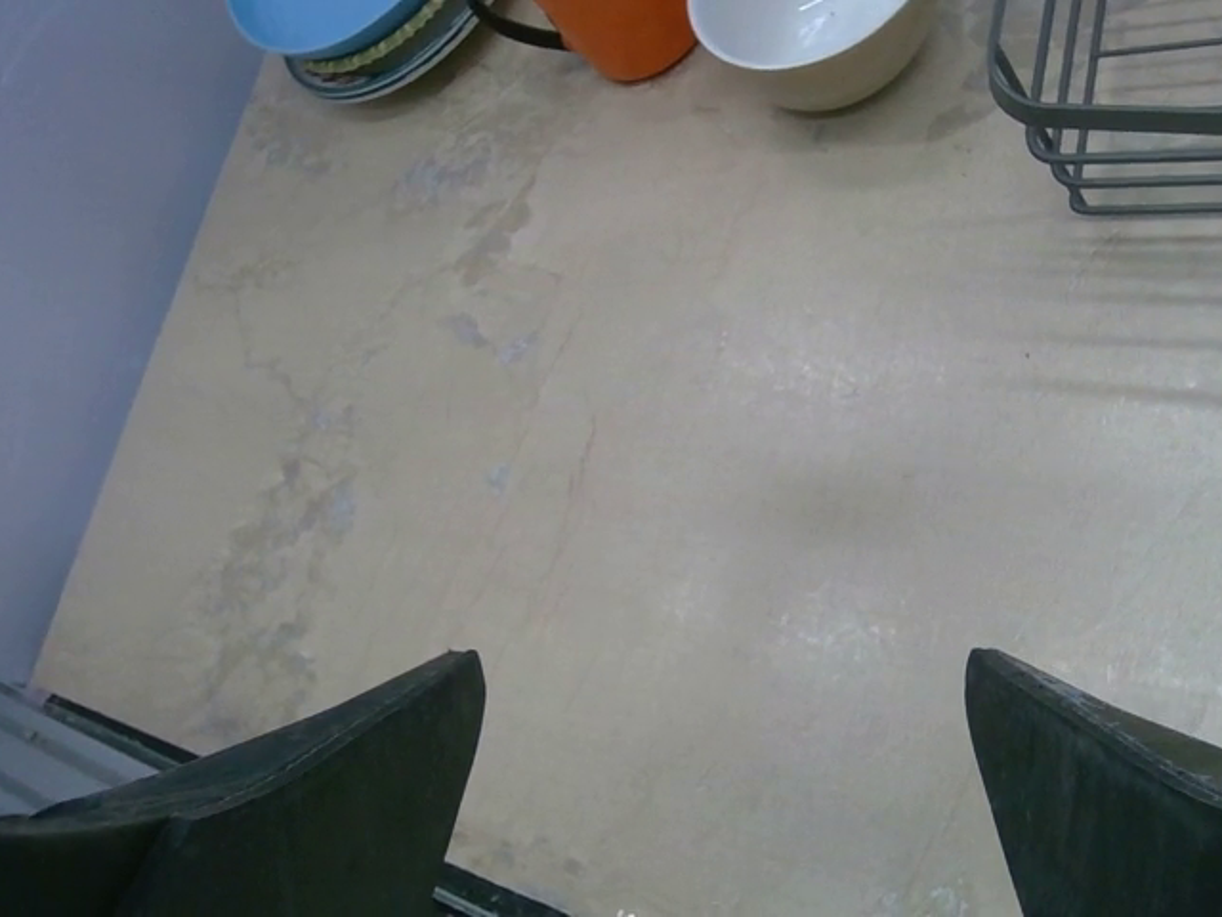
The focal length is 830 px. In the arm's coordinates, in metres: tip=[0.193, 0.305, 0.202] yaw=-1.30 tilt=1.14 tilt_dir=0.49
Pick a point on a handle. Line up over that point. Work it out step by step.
Handle: pixel (533, 37)
Going straight down, the gripper lands at: (943, 725)
Gap right in the picture: about -0.180 m
Gap up in the picture: about 0.374 m
Picture right, in the arm's axes = (cos(yaw), sin(yaw)) = (cos(-1.30), sin(-1.30)) = (0.267, -0.964)
Picture up, in the arm's axes = (-sin(yaw), cos(yaw)) = (0.964, 0.267)
Move = gap right * picture right + gap up * picture up = -0.180 * (0.267, -0.964) + 0.374 * (0.964, 0.267) = (0.312, 0.273) m
Goal = tip + move = (0.193, 0.305) + (0.312, 0.273) = (0.505, 0.578) m
Distance to move = sqrt(0.312^2 + 0.273^2) = 0.415 m
Lined up already (within 0.02 m)? 0.415 >= 0.02, so no
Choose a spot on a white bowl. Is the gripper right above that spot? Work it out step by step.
White bowl: pixel (831, 71)
Going straight down, the gripper lands at: (943, 725)
Gap right in the picture: about -0.007 m
Gap up in the picture: about 0.261 m
Picture right, in the arm's axes = (cos(yaw), sin(yaw)) = (cos(-1.30), sin(-1.30)) = (0.267, -0.964)
Picture up, in the arm's axes = (-sin(yaw), cos(yaw)) = (0.964, 0.267)
Move = gap right * picture right + gap up * picture up = -0.007 * (0.267, -0.964) + 0.261 * (0.964, 0.267) = (0.250, 0.076) m
Goal = tip + move = (0.193, 0.305) + (0.250, 0.076) = (0.443, 0.381) m
Distance to move = sqrt(0.250^2 + 0.076^2) = 0.261 m
Lined up (within 0.02 m)? 0.261 >= 0.02, so no
